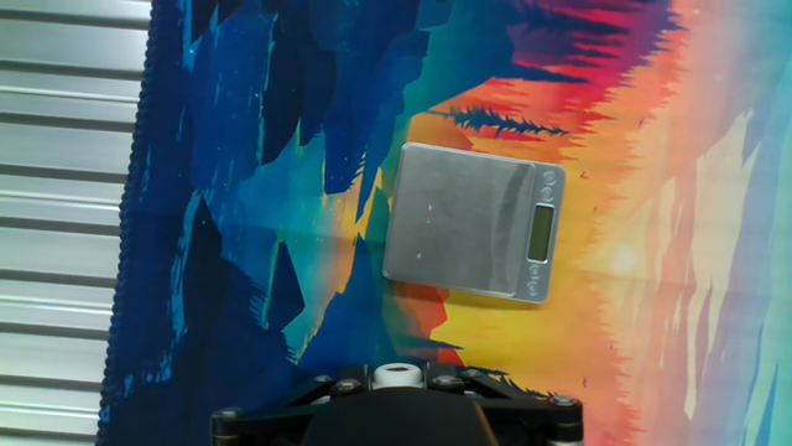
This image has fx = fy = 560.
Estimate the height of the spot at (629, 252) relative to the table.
It's 0.000 m up.
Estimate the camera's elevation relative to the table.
It's 0.399 m up.
